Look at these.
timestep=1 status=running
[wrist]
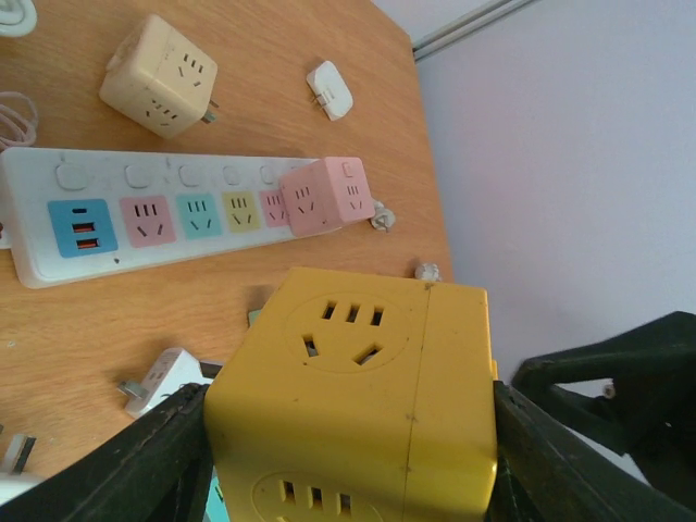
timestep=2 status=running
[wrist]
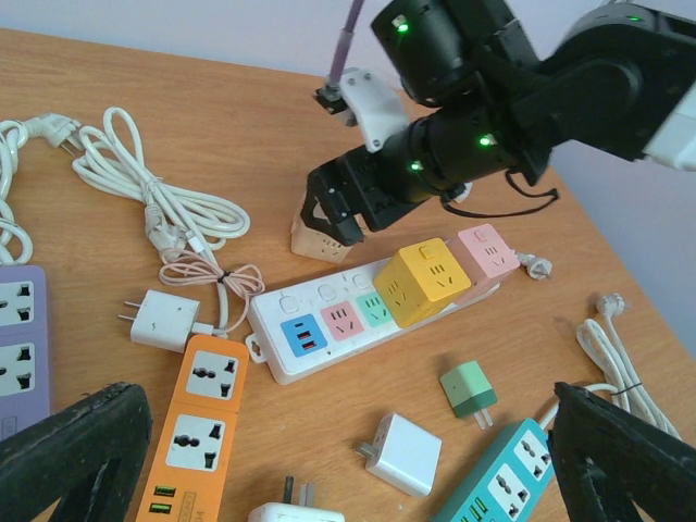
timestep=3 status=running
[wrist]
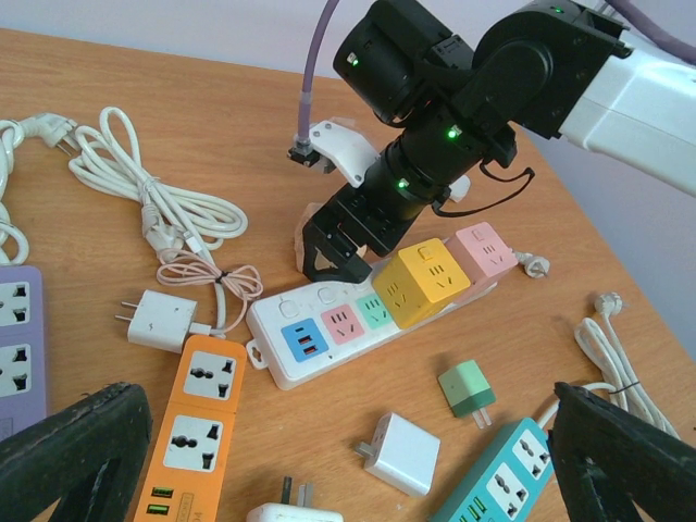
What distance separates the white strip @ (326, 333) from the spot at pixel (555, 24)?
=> roughly 11.0 in
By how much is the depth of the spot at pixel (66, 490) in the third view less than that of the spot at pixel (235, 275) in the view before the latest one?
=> 12.3 in
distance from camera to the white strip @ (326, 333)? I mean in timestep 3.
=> roughly 15.1 in
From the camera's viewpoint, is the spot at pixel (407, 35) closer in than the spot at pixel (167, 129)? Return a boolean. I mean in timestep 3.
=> true
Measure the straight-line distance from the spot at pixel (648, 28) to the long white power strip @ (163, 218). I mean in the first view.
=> roughly 29.7 in
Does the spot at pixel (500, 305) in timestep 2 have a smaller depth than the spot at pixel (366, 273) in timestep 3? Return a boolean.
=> false
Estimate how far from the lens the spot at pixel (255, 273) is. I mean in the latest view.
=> roughly 16.4 in
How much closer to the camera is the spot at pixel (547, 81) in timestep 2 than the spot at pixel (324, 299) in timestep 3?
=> 7.1 in
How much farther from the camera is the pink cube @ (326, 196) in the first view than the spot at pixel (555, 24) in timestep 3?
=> 5.8 in
